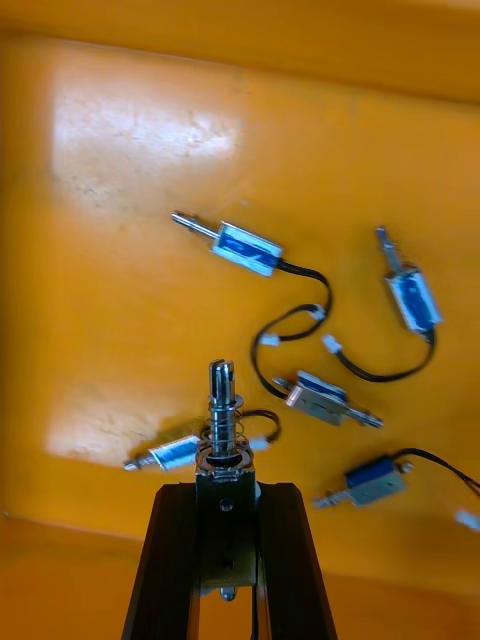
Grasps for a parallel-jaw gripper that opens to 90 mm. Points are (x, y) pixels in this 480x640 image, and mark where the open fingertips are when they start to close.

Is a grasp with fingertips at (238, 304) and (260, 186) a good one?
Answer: Yes

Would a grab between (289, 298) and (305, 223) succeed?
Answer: Yes

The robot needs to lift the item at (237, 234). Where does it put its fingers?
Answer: [[238, 286], [270, 214]]

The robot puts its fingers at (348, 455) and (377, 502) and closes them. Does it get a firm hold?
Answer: Yes

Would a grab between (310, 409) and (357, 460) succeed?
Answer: No

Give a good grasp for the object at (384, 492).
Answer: [[342, 458], [376, 503]]

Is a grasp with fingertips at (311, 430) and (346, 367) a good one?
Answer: Yes

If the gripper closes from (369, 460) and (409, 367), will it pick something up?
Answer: No

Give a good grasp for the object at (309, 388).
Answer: [[302, 424], [332, 364]]

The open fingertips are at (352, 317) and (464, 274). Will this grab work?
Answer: Yes

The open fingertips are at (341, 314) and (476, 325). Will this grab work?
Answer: Yes

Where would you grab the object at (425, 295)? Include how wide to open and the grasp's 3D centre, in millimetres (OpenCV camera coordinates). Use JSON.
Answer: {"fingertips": [[371, 313], [444, 280]], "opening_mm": 37, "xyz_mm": [86, -6, 191]}

